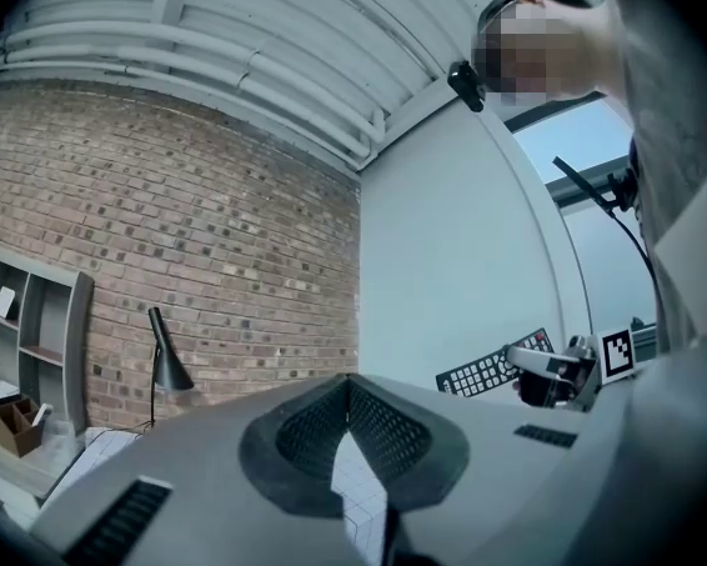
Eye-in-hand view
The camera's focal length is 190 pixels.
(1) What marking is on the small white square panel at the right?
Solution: A black-and-white square code marker
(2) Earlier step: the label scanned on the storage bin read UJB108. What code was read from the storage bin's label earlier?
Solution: UJB108
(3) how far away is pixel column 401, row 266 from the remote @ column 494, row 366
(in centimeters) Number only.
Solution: 88.9
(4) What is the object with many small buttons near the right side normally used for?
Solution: It is a remote control, normally used to operate a device such as a TV from a distance.
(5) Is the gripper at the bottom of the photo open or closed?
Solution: The gripper looks closed, with its finger tips meeting.
